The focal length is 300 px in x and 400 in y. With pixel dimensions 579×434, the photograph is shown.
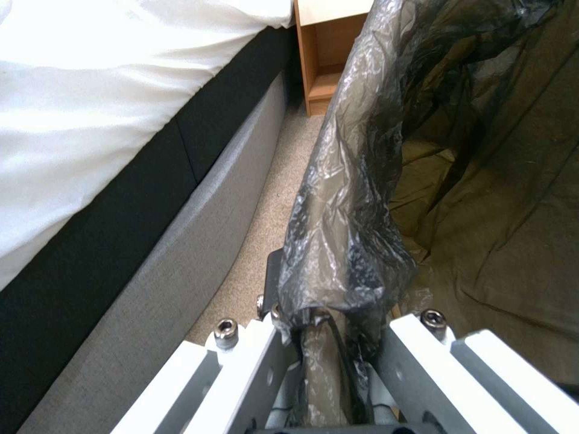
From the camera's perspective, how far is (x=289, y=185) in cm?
87.7

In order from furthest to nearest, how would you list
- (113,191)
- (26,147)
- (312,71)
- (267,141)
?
(312,71) > (267,141) > (113,191) > (26,147)

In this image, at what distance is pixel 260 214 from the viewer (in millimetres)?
820

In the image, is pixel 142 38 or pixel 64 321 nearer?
pixel 64 321

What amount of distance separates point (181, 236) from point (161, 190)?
0.231 ft

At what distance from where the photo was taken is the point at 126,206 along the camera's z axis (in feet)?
1.394

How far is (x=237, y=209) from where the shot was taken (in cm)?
69.0

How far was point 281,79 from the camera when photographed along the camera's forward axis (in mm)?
993

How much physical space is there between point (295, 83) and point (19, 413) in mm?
1086

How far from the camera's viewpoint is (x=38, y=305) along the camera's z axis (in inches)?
12.75

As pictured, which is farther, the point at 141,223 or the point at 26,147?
the point at 141,223

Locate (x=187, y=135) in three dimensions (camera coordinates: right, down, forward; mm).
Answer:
(-189, -116, 544)

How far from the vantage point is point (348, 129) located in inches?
4.49

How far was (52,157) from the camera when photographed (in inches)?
12.60

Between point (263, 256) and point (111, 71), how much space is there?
0.436 m

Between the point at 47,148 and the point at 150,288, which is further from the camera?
the point at 150,288

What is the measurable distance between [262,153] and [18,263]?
591 millimetres

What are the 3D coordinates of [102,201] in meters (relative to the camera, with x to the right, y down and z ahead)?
(-0.250, -0.018, 0.390)

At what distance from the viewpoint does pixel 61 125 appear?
1.077 ft

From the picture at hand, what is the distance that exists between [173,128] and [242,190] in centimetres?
22.7

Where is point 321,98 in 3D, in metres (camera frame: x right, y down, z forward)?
(0.130, -0.362, 1.174)

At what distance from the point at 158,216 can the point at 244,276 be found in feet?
0.849

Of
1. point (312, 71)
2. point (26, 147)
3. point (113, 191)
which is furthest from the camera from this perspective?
point (312, 71)
